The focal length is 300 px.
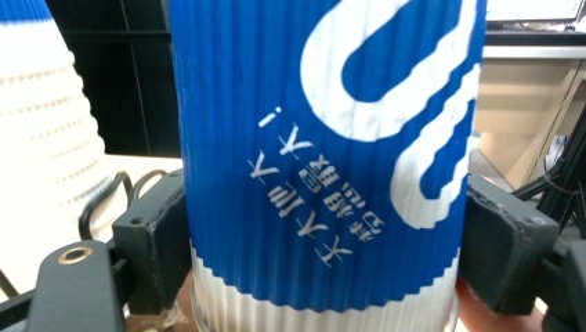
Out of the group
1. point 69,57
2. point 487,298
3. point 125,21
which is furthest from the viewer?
point 125,21

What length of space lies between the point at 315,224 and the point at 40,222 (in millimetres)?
211

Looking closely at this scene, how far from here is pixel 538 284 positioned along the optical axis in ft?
0.212

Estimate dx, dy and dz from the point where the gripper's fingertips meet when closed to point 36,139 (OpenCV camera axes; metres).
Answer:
(-0.154, -0.022, 0.057)

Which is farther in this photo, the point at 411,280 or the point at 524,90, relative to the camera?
the point at 524,90

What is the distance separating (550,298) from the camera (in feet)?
0.202

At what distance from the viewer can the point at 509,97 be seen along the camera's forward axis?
1.383 m

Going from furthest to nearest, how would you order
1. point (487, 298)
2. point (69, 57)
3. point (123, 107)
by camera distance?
point (123, 107) > point (69, 57) > point (487, 298)

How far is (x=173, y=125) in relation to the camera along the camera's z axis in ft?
4.858

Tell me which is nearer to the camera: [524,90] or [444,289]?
[444,289]

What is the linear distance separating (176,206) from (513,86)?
5.556ft

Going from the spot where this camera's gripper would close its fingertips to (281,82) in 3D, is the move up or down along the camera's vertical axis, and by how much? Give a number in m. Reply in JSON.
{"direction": "up", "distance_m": 0.020}

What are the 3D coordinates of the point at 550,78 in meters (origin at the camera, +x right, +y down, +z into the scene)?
(1.147, -0.388, 1.322)

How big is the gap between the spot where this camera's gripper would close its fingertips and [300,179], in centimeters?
6.1

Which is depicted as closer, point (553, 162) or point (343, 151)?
point (343, 151)

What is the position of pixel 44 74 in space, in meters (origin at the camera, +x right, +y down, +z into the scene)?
(-0.138, -0.051, 0.166)

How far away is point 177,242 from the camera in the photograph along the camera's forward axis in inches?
2.98

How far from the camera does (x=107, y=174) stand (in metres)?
0.215

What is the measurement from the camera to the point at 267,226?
0.183 ft

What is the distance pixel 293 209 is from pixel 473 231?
5.1cm

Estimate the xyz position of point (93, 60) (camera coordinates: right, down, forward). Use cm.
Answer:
(-80.5, -42.8, 120.8)

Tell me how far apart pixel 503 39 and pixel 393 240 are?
121.2cm

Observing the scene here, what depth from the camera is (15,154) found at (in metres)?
0.167

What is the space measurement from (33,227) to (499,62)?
1.646m

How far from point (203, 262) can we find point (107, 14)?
4.654 feet

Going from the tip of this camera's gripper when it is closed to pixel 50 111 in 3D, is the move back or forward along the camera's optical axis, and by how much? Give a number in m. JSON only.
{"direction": "forward", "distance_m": 0.059}

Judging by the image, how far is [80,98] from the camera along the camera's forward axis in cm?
19.1
